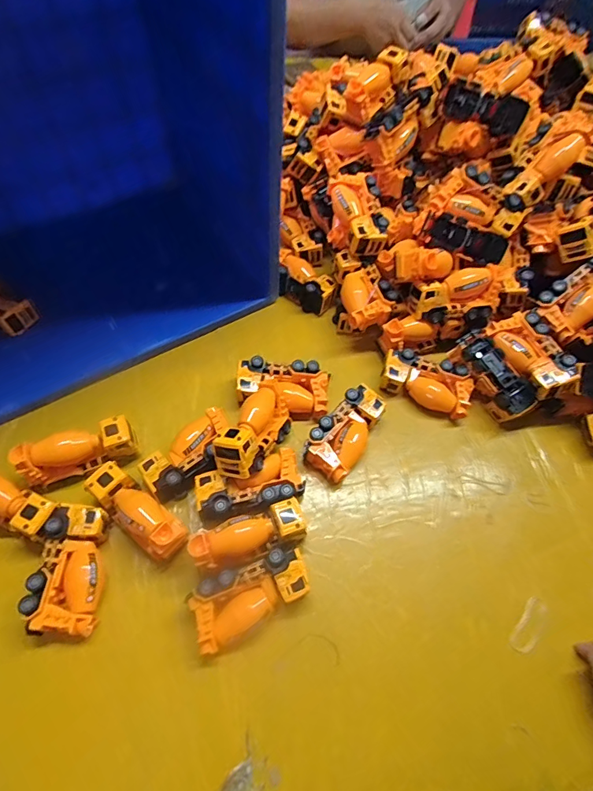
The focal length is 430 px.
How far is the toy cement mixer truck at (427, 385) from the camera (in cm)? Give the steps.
Edge pixels: (383, 367), (470, 398)
Real size ≈ 10.8 cm
Apparent size = √((470 - 383)² + (398 - 367)²) = 92 px
Depth = focal length · real size / apparent size = 430 · 10.8 / 92 = 50.5 cm
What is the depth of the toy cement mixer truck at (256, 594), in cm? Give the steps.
Edge pixels: (195, 623), (307, 573)
Real size ≈ 10.7 cm
Apparent size = √((307 - 195)² + (623 - 573)²) = 123 px
Depth = focal length · real size / apparent size = 430 · 10.7 / 123 = 37.4 cm
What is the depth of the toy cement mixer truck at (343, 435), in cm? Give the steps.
Edge pixels: (377, 393), (314, 471)
Real size ≈ 10.7 cm
Apparent size = √((377 - 314)² + (471 - 393)²) = 100 px
Depth = focal length · real size / apparent size = 430 · 10.7 / 100 = 46.0 cm
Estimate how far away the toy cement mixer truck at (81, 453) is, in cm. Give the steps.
Edge pixels: (15, 472), (134, 434)
Real size ≈ 12.2 cm
Apparent size = √((134 - 15)² + (472 - 434)²) = 125 px
Depth = focal length · real size / apparent size = 430 · 12.2 / 125 = 42.0 cm
